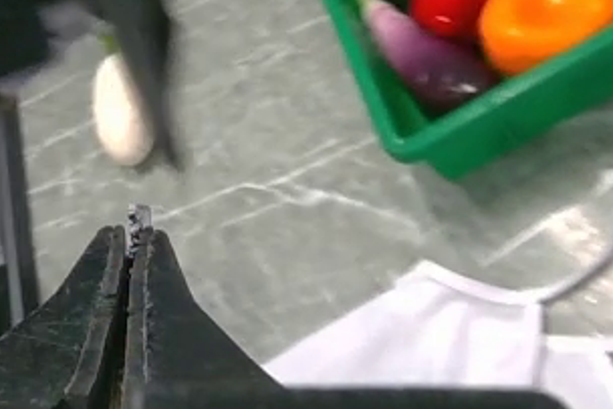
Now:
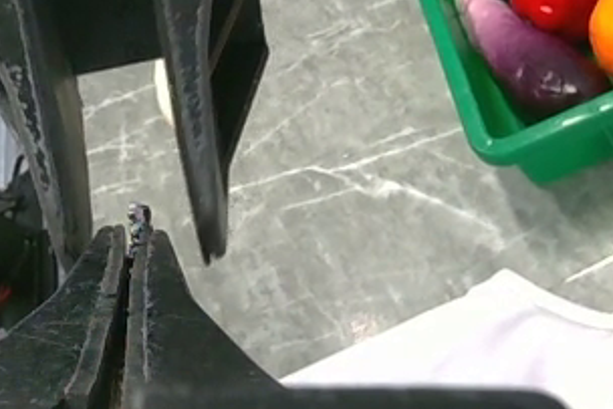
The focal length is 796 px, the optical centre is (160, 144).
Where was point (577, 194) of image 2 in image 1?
[484, 186]
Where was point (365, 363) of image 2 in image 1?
[305, 362]
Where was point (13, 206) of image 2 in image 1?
out of view
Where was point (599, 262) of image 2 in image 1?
[508, 246]
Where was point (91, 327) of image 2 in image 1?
on the gripper
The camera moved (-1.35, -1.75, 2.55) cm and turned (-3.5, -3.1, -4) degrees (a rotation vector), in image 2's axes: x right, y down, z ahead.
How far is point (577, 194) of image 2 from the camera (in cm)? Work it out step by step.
Same point in image 1: (484, 186)
Lens distortion: small
Corrected for the turn = (484, 186) rotated by (3.5, 3.1, 4) degrees = (532, 162)
Shift in x = 532 - 577 = -45 px
Pixels from centre = 532 - 160 = 372 px
Depth = (focal length × move right - pixels from centre × move ahead) / shift = (796 × (-1.35) - 372 × 2.55) / (-45) = (-1074.6 - 948.6) / (-45) = -2023.2 / (-45) = 45.0 cm
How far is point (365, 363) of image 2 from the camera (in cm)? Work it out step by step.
Same point in image 1: (305, 362)
Lens distortion: small
Corrected for the turn = (305, 362) rotated by (3.5, 3.1, 4) degrees = (334, 324)
Shift in y = 324 - 363 = -39 px
Pixels from centre = 324 - 144 = 180 px
Depth = (focal length × move down - pixels from centre × move ahead) / shift = (796 × (-1.75) - 180 × 2.55) / (-39) = (-1393 - 459) / (-39) = -1852 / (-39) = 47.5 cm
